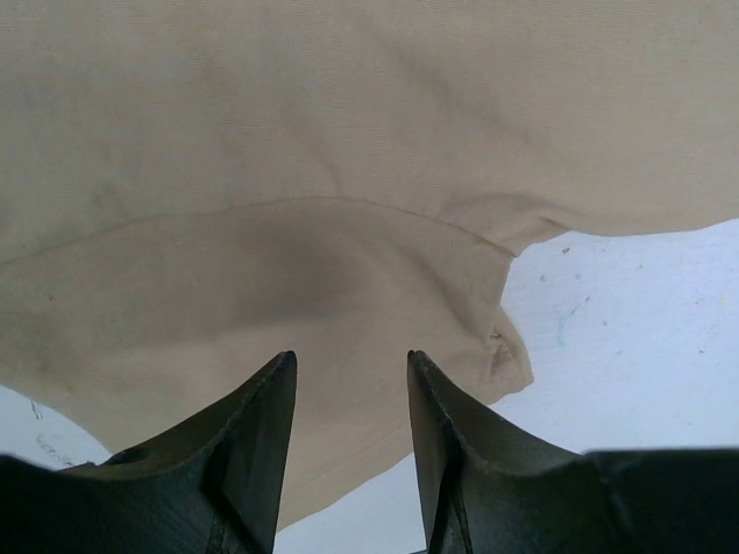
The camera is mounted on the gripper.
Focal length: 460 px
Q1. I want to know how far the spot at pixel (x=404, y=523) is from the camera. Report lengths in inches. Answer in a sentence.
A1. Seen from the camera, the spot at pixel (x=404, y=523) lies at a depth of 9.9 inches.

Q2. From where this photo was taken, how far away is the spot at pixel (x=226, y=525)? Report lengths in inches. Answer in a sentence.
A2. The depth of the spot at pixel (x=226, y=525) is 2.9 inches.

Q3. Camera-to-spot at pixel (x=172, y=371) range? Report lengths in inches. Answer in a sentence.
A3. Looking through the camera, the spot at pixel (x=172, y=371) is about 7.1 inches away.

